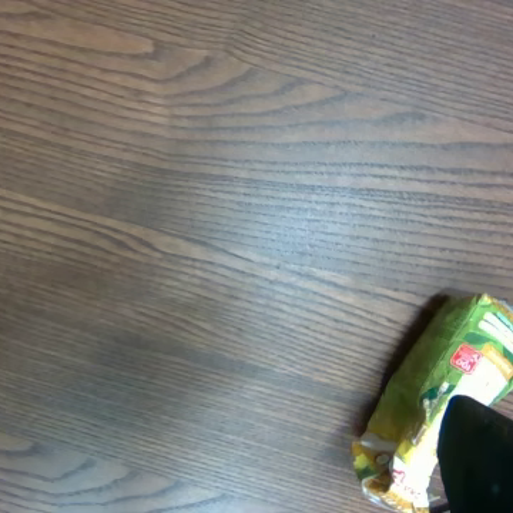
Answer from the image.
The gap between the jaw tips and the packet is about 23.8 cm.
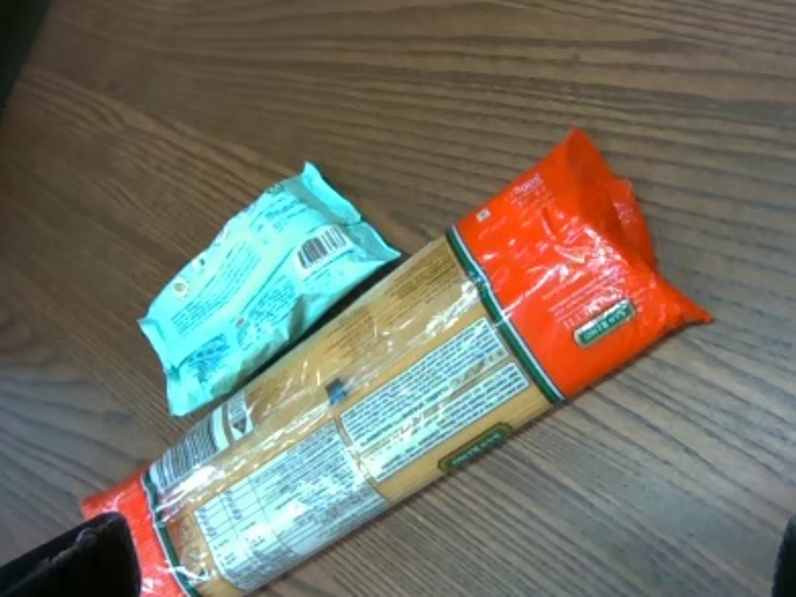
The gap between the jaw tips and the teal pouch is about 23.8 cm.
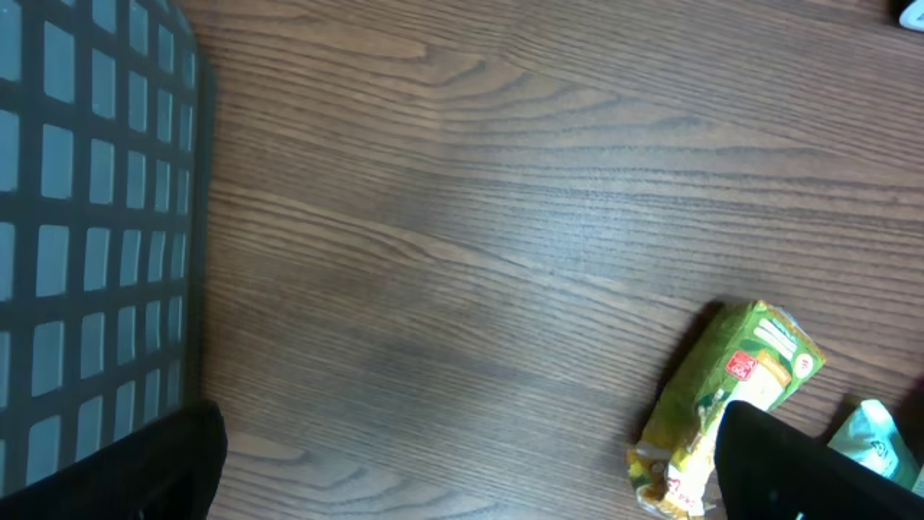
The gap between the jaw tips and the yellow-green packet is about 23.3 cm.
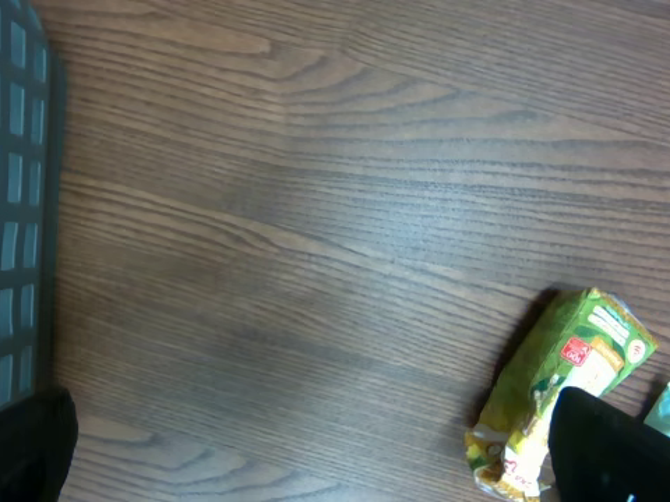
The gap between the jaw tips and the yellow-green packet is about 23.4 cm.
